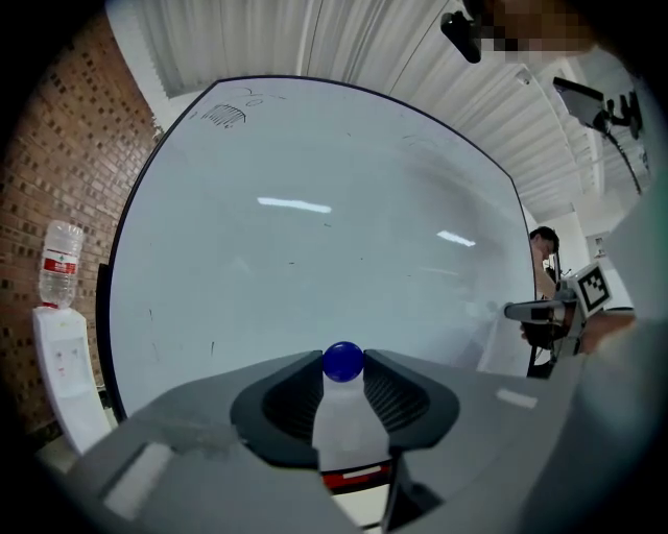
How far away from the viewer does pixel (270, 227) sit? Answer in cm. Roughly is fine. 66 centimeters
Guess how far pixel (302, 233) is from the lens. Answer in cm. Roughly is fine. 68 centimeters
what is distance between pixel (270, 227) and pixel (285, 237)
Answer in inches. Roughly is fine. 3 inches
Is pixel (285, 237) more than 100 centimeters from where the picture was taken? no
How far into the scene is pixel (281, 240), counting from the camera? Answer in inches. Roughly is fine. 26 inches
